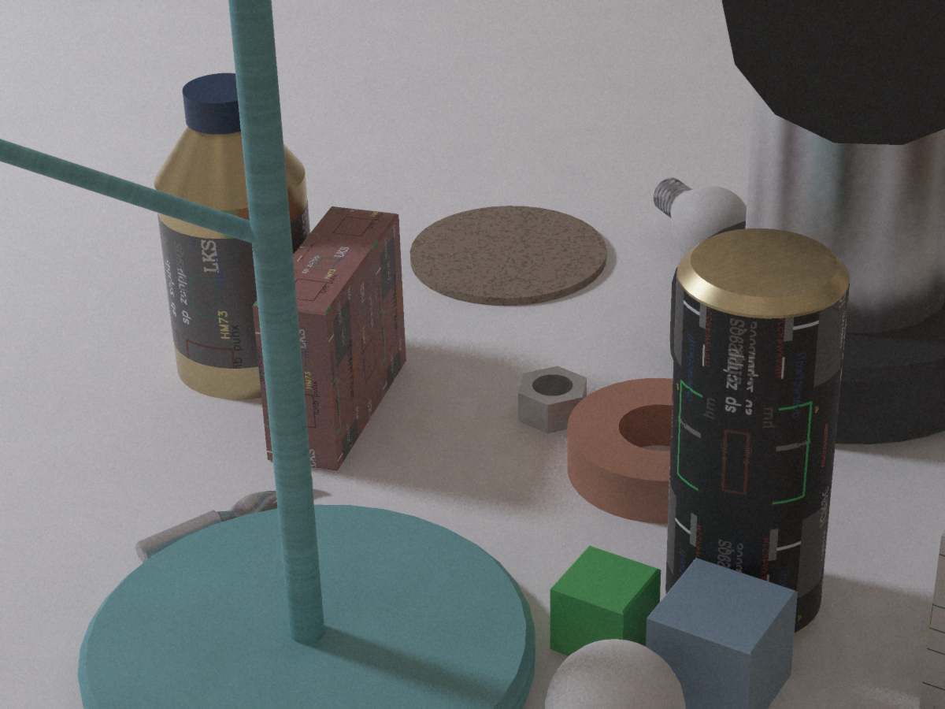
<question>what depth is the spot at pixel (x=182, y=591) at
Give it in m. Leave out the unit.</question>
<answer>0.638</answer>
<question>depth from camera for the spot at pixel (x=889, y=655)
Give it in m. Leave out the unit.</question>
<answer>0.621</answer>
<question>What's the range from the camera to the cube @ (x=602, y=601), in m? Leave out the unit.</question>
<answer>0.606</answer>
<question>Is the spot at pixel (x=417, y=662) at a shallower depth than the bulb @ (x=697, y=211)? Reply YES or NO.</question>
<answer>YES</answer>
